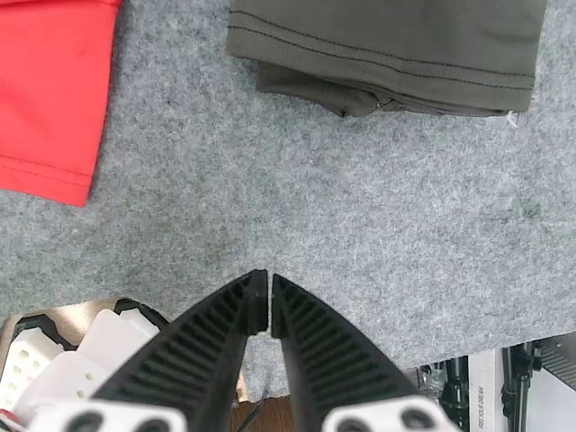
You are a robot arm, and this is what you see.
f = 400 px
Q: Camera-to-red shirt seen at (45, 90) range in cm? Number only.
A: 20.4
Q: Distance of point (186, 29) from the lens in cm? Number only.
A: 20.9
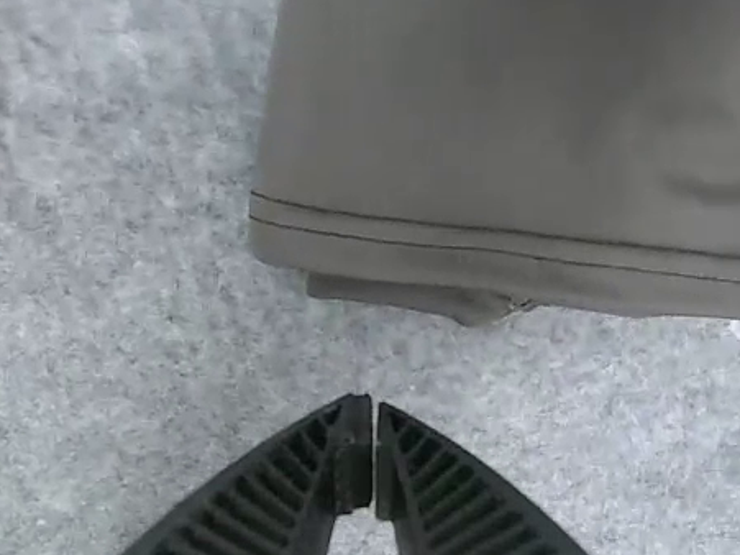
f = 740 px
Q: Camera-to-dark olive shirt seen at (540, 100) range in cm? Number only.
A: 21.3
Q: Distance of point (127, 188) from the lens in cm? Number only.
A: 23.9
